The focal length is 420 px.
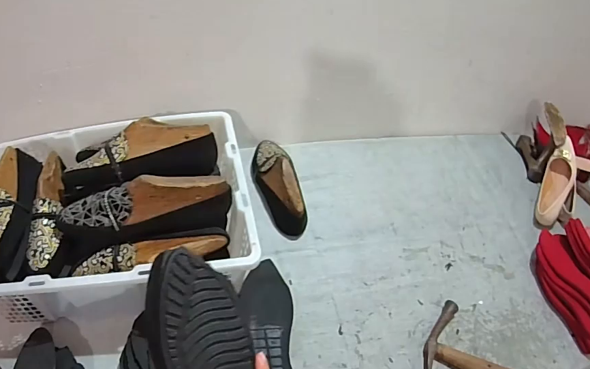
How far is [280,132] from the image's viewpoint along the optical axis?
0.939 meters

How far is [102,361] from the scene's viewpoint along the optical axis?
1.841 feet

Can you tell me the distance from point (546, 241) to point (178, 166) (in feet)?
2.538

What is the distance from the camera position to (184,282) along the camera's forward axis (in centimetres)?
30.9

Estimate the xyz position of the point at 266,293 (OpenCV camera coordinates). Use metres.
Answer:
(-0.043, 0.172, 0.648)

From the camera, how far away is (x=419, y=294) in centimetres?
74.0

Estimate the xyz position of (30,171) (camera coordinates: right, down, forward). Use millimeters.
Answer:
(-421, -37, 585)

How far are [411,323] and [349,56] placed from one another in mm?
524

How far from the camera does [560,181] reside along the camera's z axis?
3.063 feet

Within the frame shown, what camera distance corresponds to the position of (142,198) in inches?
21.44

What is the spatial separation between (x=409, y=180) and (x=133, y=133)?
24.07 inches

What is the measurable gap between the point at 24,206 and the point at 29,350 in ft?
0.737

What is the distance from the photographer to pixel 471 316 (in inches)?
28.21

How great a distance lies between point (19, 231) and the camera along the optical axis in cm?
52.9

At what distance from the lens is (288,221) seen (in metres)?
0.778

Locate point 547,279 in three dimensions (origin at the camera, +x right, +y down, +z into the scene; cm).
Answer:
(55.0, 16.8, 76.7)
